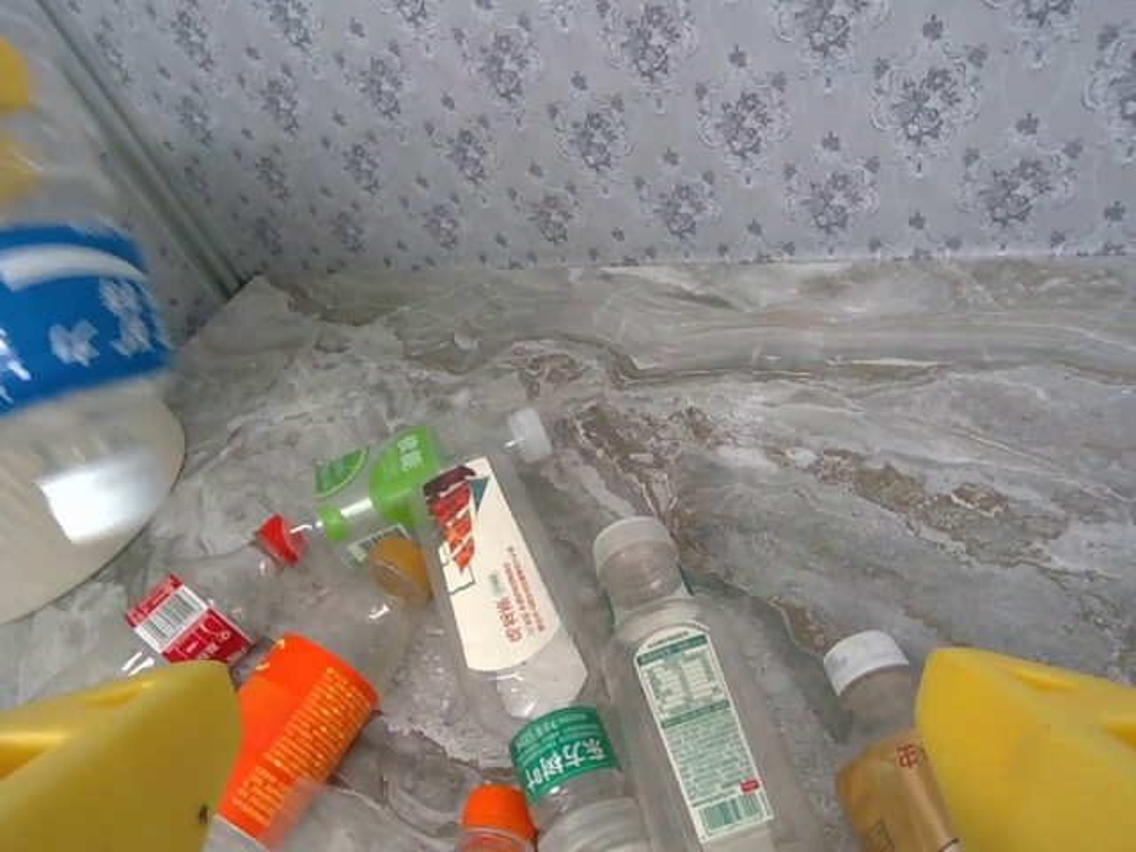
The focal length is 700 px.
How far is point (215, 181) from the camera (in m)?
0.72
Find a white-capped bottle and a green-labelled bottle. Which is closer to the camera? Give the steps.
White-capped bottle: pixel (684, 682), depth ≈ 26.4 cm
Green-labelled bottle: pixel (382, 485), depth ≈ 39.4 cm
Compare the depths: 26.4 < 39.4
Closer to the camera: white-capped bottle
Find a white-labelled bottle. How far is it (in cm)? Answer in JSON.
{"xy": [501, 595], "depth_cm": 30.7}
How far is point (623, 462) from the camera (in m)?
0.43
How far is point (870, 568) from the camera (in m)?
0.34
